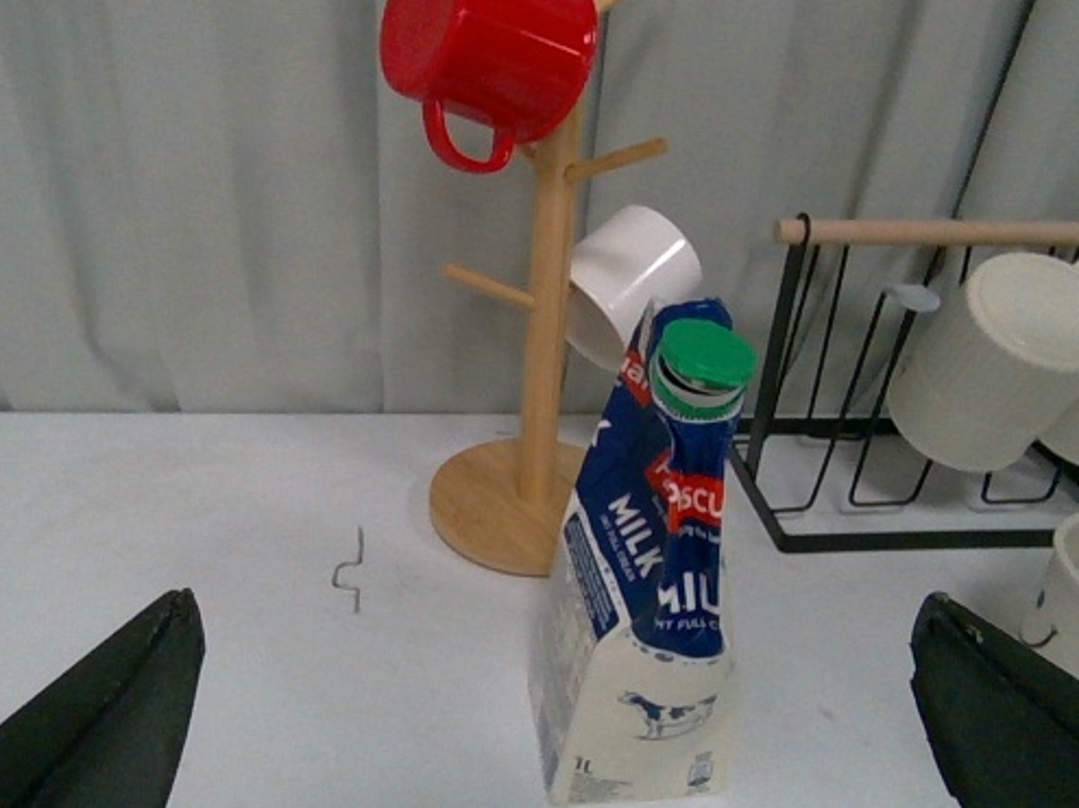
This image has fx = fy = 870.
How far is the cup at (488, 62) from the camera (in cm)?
37.5
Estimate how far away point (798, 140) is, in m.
0.513
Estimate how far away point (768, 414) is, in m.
0.528
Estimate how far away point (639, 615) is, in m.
0.302
